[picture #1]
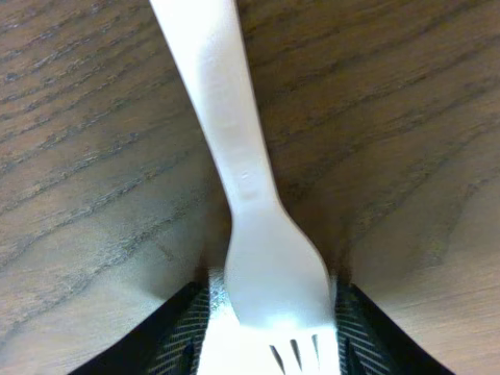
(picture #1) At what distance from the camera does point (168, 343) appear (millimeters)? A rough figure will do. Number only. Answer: 72
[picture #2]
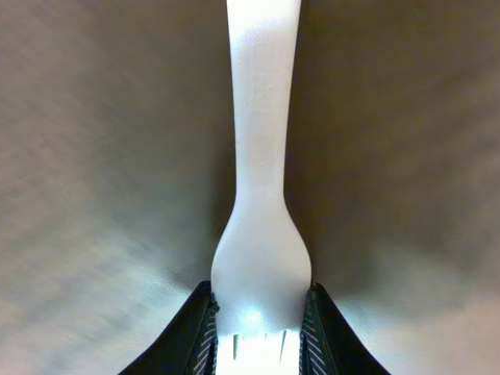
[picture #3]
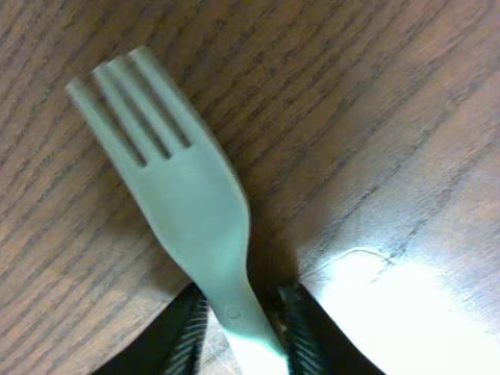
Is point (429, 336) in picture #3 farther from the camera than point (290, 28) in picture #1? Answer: yep
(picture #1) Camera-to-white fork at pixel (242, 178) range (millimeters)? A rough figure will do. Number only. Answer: 83
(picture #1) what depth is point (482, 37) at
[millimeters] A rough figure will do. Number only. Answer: 73
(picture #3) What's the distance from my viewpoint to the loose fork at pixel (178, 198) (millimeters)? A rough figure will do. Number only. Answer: 81
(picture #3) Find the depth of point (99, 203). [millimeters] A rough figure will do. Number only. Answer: 91
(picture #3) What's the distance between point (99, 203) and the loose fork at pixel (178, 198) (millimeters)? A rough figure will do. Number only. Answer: 25
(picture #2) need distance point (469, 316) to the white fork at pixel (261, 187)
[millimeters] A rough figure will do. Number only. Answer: 69
